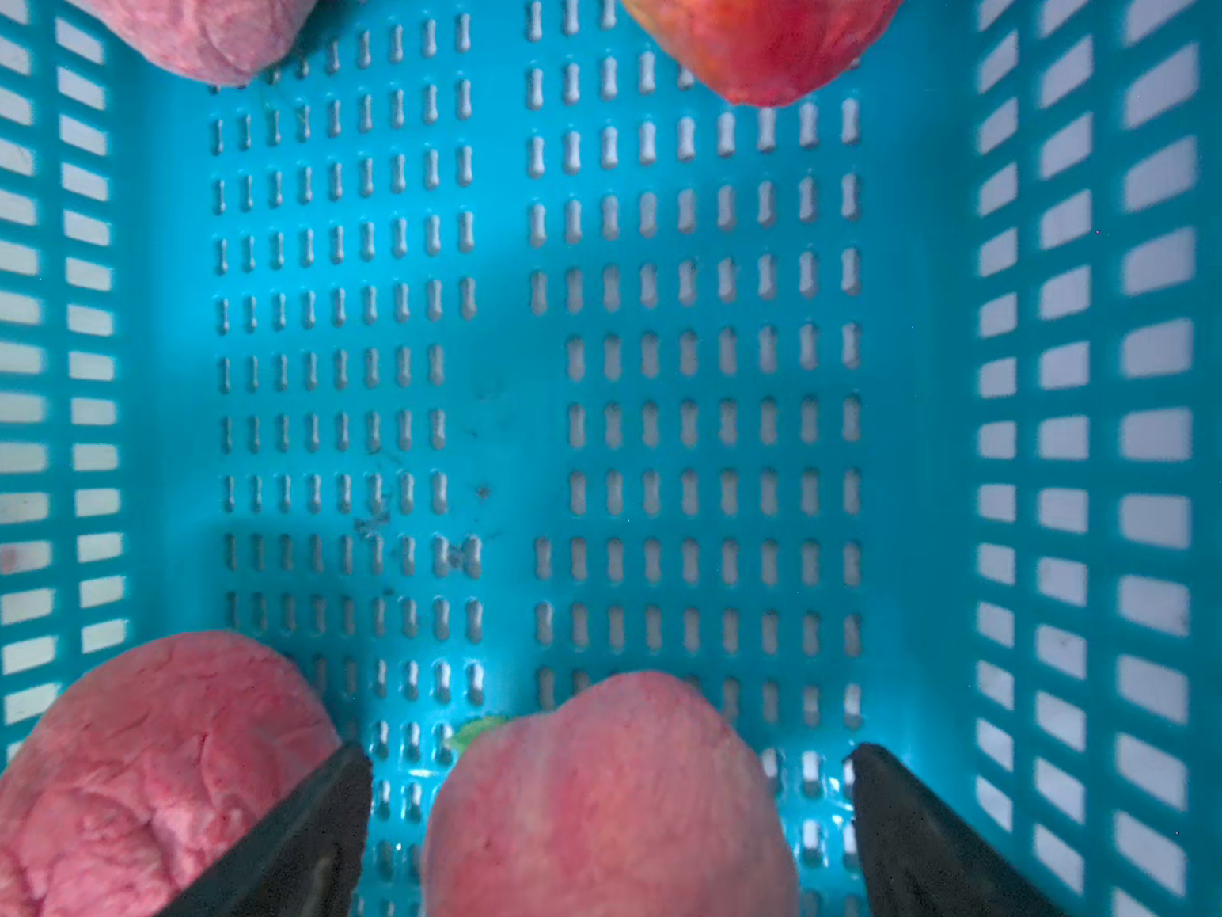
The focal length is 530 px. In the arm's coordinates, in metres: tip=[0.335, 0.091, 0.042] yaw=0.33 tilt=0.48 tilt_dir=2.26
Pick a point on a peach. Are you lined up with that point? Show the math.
Peach: at (611, 822)
Spot straight below the gripper: (606, 775)
Gap right in the image ≈ 0.003 m
Gap up in the image ≈ 0.001 m
Image right, in the arm's axes = (cos(yaw), sin(yaw)) = (cos(0.33), sin(0.33)) = (0.946, 0.324)
Image up, in the arm's axes = (-sin(yaw), cos(yaw)) = (-0.324, 0.946)
Move = gap right * image right + gap up * image up = 0.003 * (0.946, 0.324) + 0.001 * (-0.324, 0.946) = (0.003, 0.002) m
New position = tip + move = (0.335, 0.091) + (0.003, 0.002) = (0.338, 0.093) m
Length of the move = sqrt(0.003^2 + 0.002^2) = 0.004 m
Lined up (within 0.02 m)? 0.004 < 0.02, so yes
